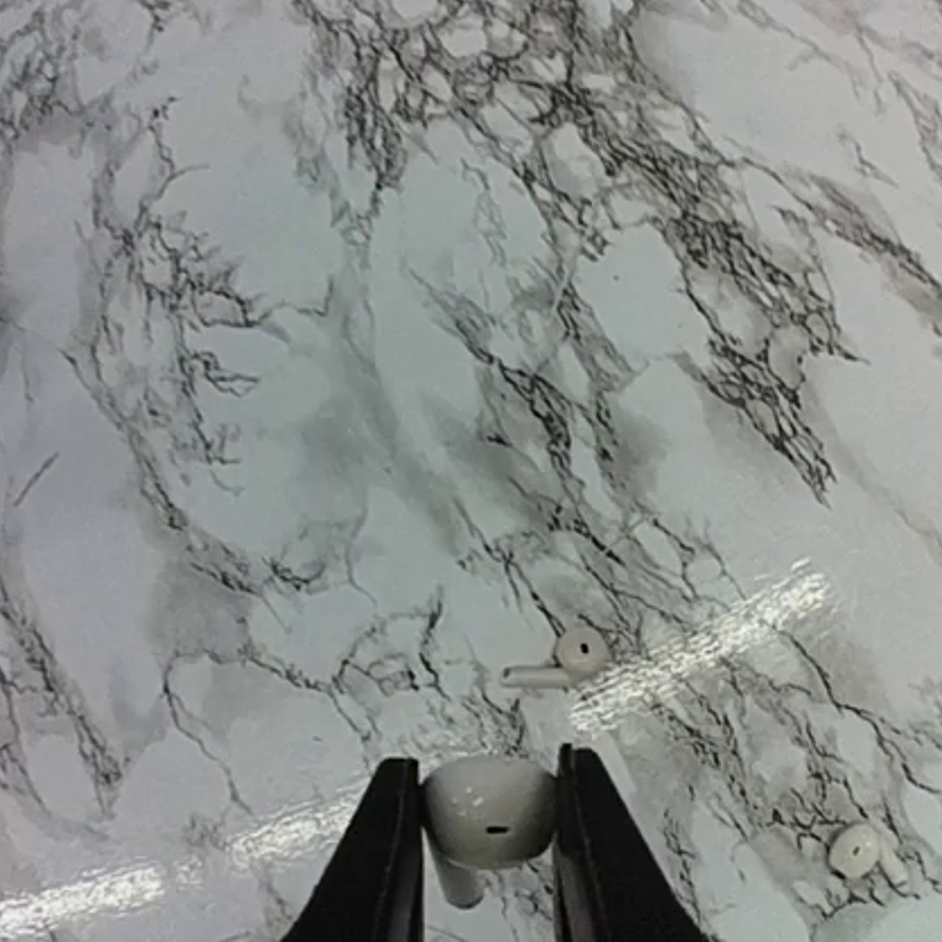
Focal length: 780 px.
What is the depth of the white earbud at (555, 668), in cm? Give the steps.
True span ≈ 2.9 cm
Edge pixels: (524, 688), (603, 639)
Span in the image = √((603 - 524)² + (688 - 639)²) = 93 px
Depth = focal length × true span / span in the image = 780 × 2.9 / 93 = 24.3 cm
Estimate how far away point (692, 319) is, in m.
0.28
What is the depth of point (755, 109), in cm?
31.4
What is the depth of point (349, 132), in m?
0.32
